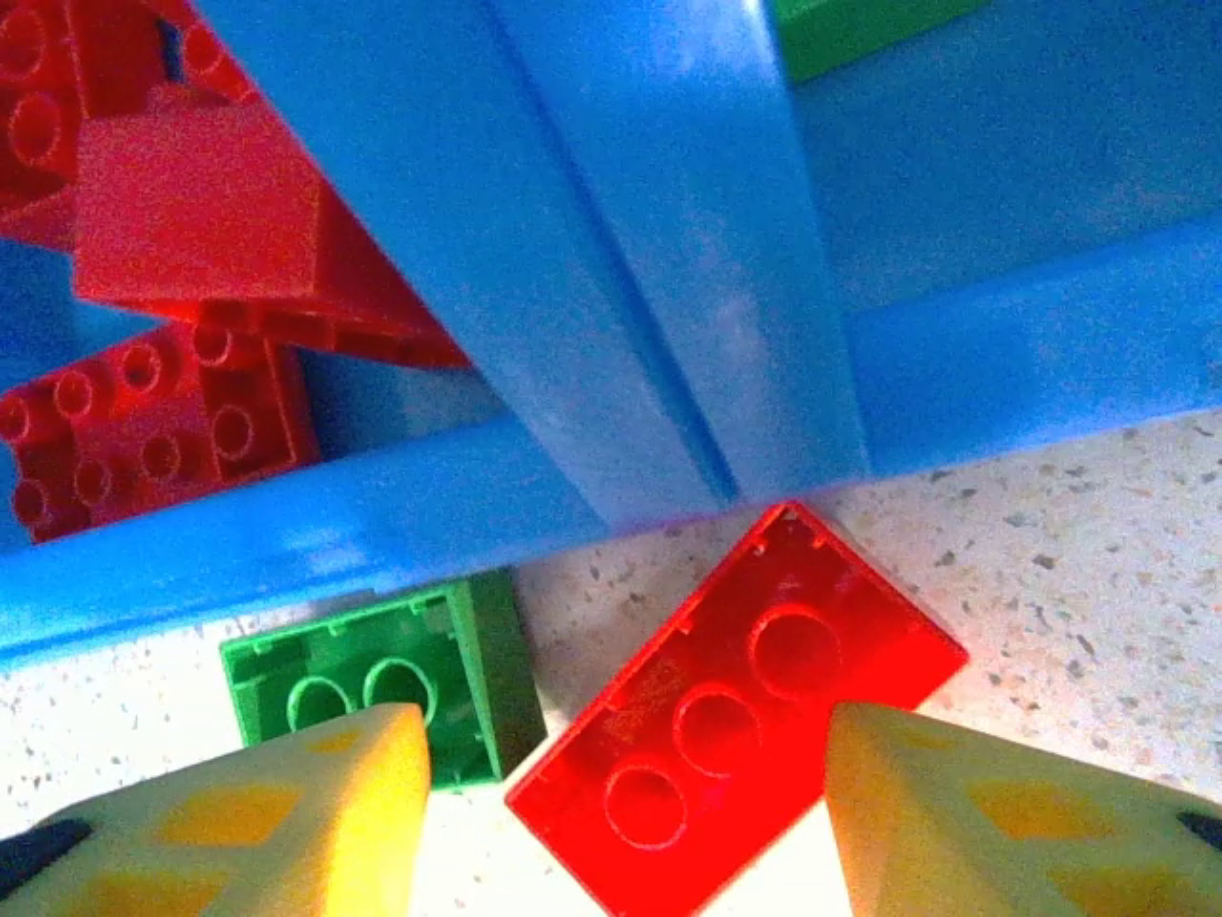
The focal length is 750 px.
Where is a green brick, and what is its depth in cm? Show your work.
Position in the image: (443, 648)
Edge pixels: (244, 738), (529, 667)
Apparent size = √((529 - 244)² + (738 - 667)²) = 294 px
Real size ≈ 5.1 cm
Distance from the camera = focal length × real size / apparent size = 750 × 5.1 / 294 = 13.0 cm
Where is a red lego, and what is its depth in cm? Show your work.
Position in the image: (690, 765)
Edge pixels: (577, 876), (878, 575)
Apparent size = √((878 - 577)² + (876 - 575)²) = 426 px
Real size ≈ 6.3 cm
Distance from the camera = focal length × real size / apparent size = 750 × 6.3 / 426 = 11.1 cm
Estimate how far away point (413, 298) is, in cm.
8.4
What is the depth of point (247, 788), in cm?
7.0
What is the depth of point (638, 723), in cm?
10.8
